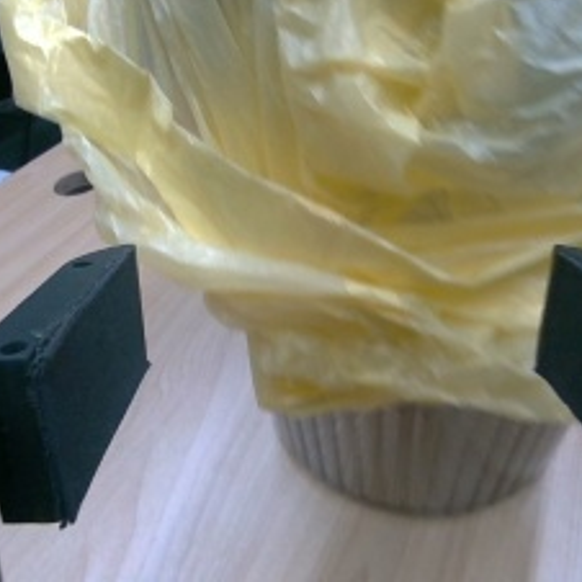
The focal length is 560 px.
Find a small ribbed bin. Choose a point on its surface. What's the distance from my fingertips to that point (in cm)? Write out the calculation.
Where the fingertips would meet: pixel (348, 283), depth ≈ 11.2 cm
Small ribbed bin: pixel (428, 459), depth ≈ 24.9 cm
Ahead = object depth - fingertip depth = 24.9 - 11.2 = 13.7 cm
Right of the fingertips ≈ 4.8 cm
Down from the fingertips ≈ 8.1 cm
Total distance = sqrt(ahead^2 + right^2 + down^2) = sqrt(13.7^2 + 4.8^2 + 8.1^2) = 16.6 cm
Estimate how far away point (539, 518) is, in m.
0.270
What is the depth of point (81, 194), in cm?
54.0
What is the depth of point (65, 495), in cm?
7.2
